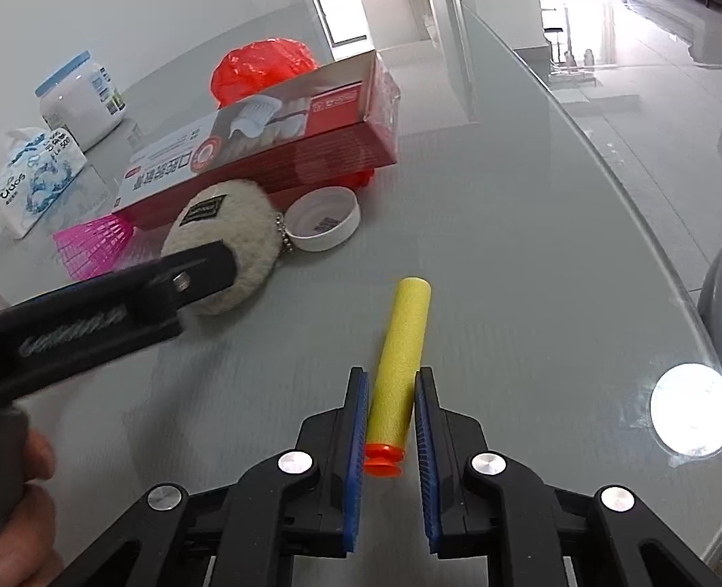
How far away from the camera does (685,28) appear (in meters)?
1.91

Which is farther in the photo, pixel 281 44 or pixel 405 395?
pixel 281 44

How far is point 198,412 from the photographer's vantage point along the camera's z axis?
0.17 metres

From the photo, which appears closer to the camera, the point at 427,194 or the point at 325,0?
the point at 427,194

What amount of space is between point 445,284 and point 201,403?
12.1cm

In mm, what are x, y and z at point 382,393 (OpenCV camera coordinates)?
(6, 30, 122)

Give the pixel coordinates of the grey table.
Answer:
(523, 245)

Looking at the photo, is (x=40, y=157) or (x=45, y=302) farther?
(x=40, y=157)

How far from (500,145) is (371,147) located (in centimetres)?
9.0

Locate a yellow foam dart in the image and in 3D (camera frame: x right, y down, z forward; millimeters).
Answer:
(400,347), at (13, 18, 134)

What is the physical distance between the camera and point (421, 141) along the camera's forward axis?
25.3cm

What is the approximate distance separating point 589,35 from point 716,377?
2953mm

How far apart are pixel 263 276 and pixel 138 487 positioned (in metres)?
0.12

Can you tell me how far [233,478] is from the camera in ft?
0.48

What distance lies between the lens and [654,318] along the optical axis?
0.434 feet

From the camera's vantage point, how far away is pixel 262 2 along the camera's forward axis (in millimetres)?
1755

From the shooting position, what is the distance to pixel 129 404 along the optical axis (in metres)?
0.19

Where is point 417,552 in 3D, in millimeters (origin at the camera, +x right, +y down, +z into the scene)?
(16, 81, 112)

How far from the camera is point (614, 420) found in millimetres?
117
